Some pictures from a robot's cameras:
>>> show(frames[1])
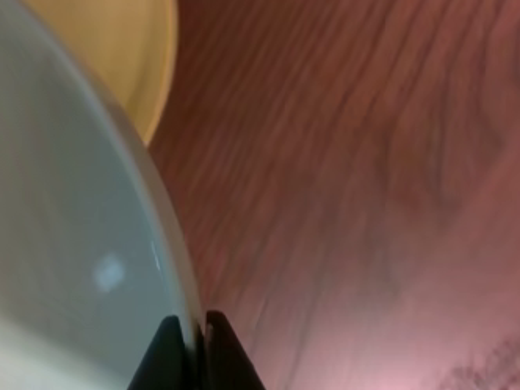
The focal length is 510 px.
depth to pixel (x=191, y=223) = 19.5 centimetres.
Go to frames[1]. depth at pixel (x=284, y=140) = 19.5 centimetres.
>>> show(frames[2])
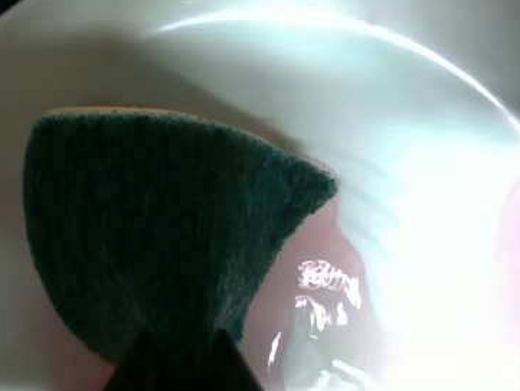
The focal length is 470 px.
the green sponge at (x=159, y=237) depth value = 8.0 centimetres.
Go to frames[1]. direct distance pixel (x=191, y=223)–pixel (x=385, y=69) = 9.2 centimetres.
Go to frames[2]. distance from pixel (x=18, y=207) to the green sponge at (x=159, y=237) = 4.2 centimetres.
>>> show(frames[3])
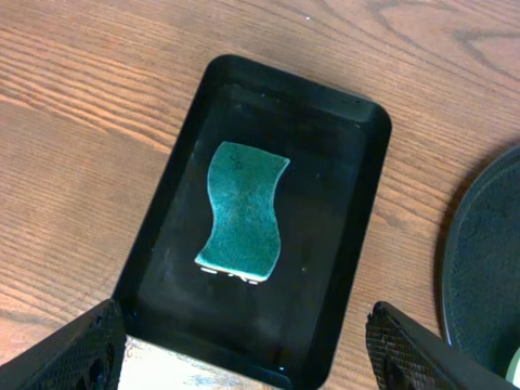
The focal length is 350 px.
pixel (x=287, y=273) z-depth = 33.2 centimetres.
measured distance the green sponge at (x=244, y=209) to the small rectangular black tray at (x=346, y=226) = 10.6 centimetres.
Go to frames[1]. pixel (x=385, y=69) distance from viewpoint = 19.5 centimetres.
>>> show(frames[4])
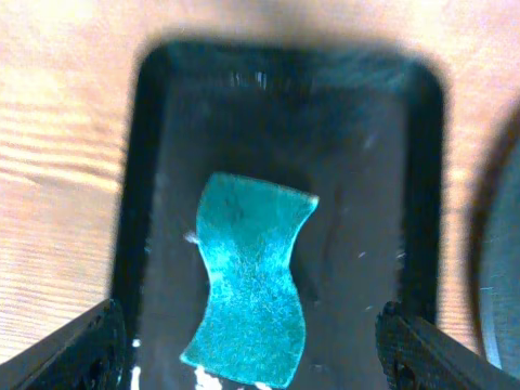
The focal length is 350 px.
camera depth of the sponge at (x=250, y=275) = 20.5 centimetres.
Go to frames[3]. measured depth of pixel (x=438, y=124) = 38.8 centimetres.
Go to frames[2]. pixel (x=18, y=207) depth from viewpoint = 9.9 centimetres.
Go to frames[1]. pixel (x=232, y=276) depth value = 19.7 centimetres.
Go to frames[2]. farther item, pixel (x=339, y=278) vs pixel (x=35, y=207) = Pixel (x=339, y=278).
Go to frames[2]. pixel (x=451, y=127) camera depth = 11.2 centimetres.
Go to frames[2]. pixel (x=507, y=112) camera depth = 11.8 centimetres.
